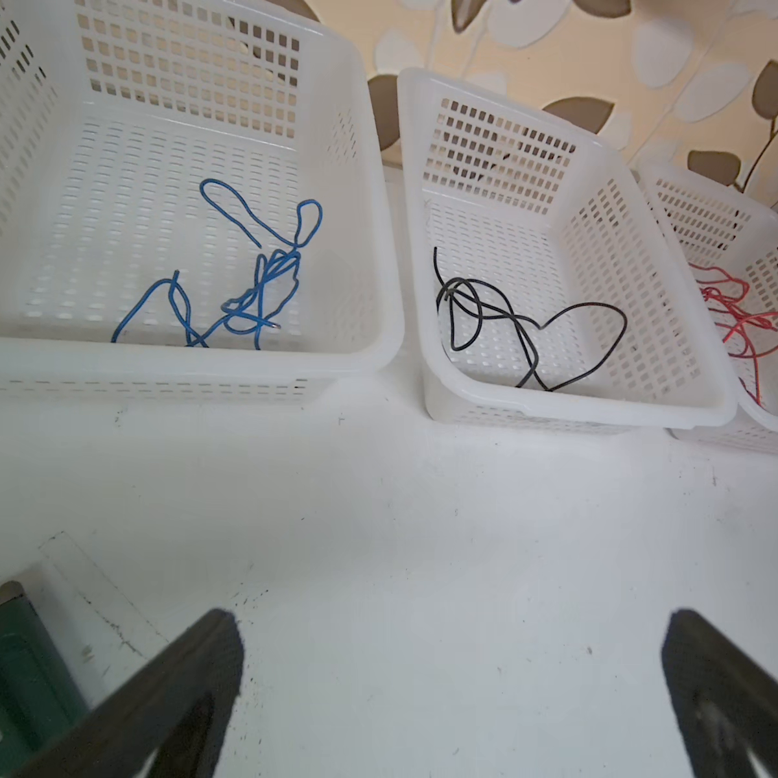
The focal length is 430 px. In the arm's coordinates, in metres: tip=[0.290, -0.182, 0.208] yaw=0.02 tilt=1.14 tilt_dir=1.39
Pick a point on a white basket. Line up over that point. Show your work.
White basket: at (34, 128)
Going straight down, the gripper lands at: (312, 694)
Gap right in the image ≈ -0.264 m
Gap up in the image ≈ 0.324 m
Image right, in the arm's axes = (cos(yaw), sin(yaw)) = (cos(0.02), sin(0.02)) = (1.000, 0.020)
Image up, in the arm's axes = (-sin(yaw), cos(yaw)) = (-0.020, 1.000)
Move = gap right × image right + gap up × image up = -0.264 × (1.000, 0.020) + 0.324 × (-0.020, 1.000) = (-0.270, 0.319) m
Target = tip + move = (0.290, -0.182) + (-0.270, 0.319) = (0.020, 0.137) m
Length of the move = √((-0.270)² + 0.319²) = 0.418 m
Already lined up (within 0.02 m)? 0.418 ≥ 0.02, so no
